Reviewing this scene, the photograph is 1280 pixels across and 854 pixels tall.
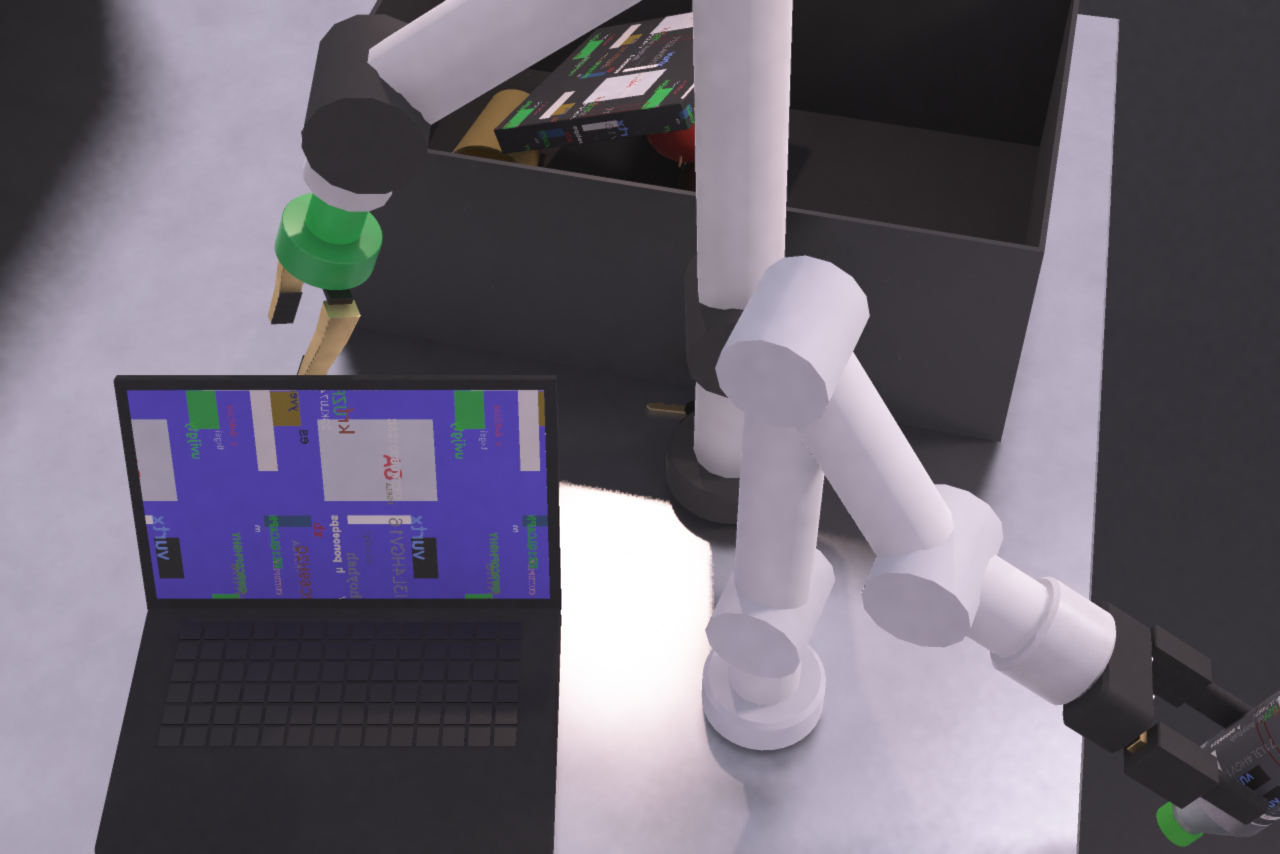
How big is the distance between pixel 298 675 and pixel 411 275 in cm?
37.9

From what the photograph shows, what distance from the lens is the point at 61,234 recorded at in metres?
1.691

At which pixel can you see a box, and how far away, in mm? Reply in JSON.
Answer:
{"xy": [611, 89], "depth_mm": 1584}

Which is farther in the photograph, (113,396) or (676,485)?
(113,396)

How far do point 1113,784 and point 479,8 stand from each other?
4.271 feet

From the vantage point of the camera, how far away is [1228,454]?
93.08 inches

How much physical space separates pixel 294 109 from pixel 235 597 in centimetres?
62.8

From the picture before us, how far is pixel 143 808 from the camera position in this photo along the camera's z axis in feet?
4.180

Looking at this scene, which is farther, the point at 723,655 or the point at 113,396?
the point at 113,396

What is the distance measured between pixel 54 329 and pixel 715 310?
0.656m

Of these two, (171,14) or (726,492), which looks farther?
(171,14)

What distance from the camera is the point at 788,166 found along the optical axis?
1.751 meters

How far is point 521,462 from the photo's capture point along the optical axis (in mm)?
1331

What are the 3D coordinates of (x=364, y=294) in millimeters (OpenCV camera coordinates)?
(-244, -117, 1575)

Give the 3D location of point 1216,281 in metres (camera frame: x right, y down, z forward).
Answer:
(0.835, -0.211, 2.582)

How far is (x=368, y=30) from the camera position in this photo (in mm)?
1195

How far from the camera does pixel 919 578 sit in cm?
107.3

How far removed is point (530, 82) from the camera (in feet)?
6.033
